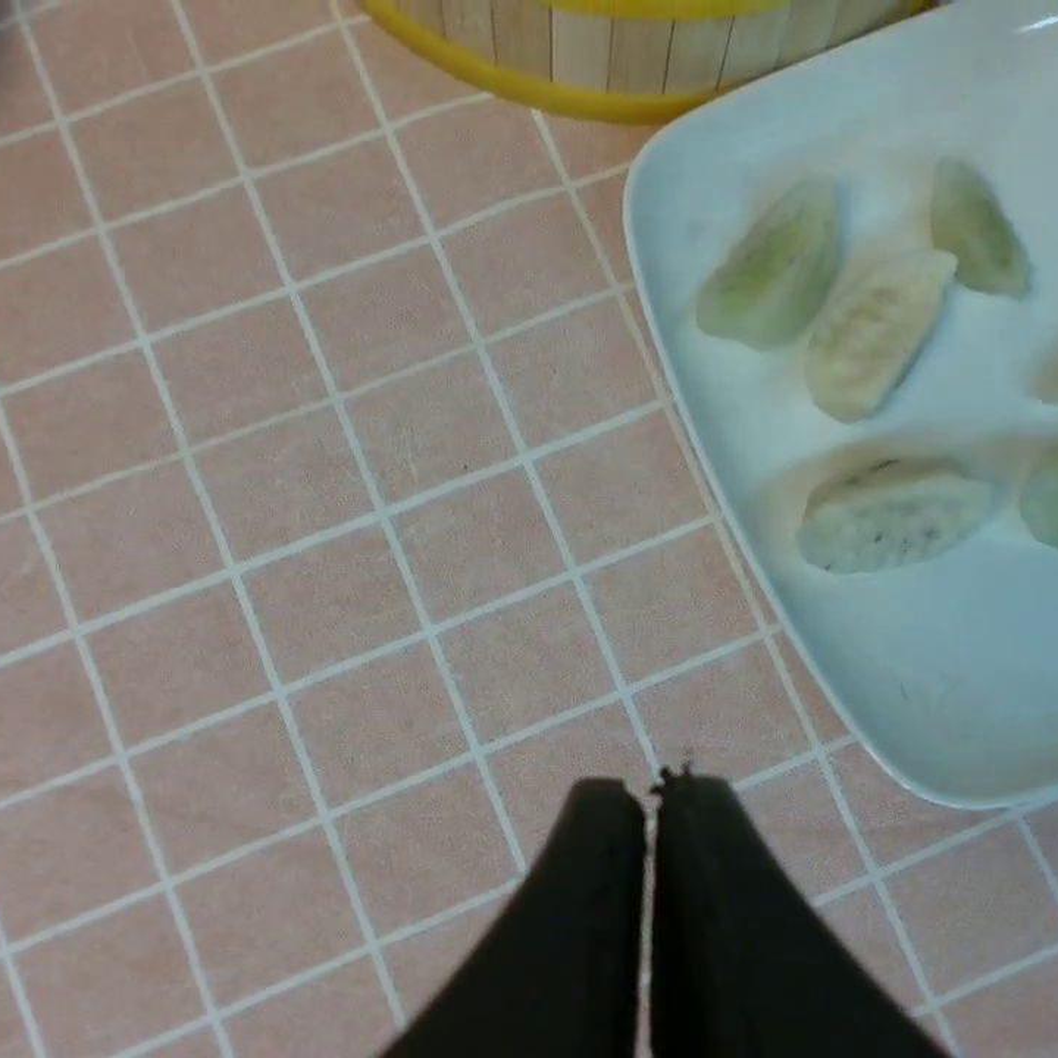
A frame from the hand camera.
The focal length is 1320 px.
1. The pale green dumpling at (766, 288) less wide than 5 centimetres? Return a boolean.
True
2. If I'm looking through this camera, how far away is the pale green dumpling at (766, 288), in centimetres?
Roughly 40.9 centimetres
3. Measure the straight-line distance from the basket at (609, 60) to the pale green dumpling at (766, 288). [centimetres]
Roughly 8.4 centimetres
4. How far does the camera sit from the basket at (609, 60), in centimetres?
Roughly 40.5 centimetres
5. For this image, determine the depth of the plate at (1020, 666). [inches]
Roughly 15.9 inches
